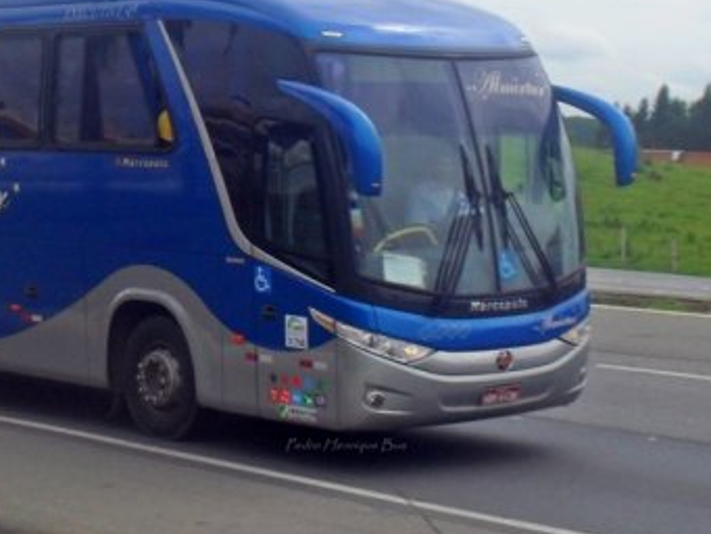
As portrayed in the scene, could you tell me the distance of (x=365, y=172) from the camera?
11.8 metres

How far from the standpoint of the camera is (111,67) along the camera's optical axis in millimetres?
14277

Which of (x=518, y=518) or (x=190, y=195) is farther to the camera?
(x=190, y=195)

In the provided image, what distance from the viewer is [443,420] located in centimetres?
1274

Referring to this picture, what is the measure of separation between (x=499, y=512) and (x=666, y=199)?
49.7 m

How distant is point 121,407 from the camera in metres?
14.9

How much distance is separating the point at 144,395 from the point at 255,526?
3264 millimetres

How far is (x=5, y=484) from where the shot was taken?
1228cm

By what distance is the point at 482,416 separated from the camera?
1292cm

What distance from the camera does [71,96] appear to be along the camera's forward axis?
1465 cm

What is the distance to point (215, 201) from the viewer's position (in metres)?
13.3

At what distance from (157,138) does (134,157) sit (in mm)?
312

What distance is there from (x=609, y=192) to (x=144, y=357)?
50858 millimetres

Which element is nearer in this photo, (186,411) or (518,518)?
(518,518)

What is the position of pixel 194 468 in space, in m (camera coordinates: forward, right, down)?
(12.91, -1.07, 1.34)

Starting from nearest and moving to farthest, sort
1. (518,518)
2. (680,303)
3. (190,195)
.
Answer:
(518,518) < (190,195) < (680,303)

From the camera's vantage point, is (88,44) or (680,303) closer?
(88,44)

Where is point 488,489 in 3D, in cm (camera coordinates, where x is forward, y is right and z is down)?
(1228, 84, 140)

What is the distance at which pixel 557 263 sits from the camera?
1343 cm

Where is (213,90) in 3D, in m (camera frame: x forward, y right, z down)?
(13.36, -0.98, -1.22)

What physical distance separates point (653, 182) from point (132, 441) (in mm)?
52155

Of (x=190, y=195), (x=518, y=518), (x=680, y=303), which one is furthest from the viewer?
(x=680, y=303)

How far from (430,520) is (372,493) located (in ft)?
2.99
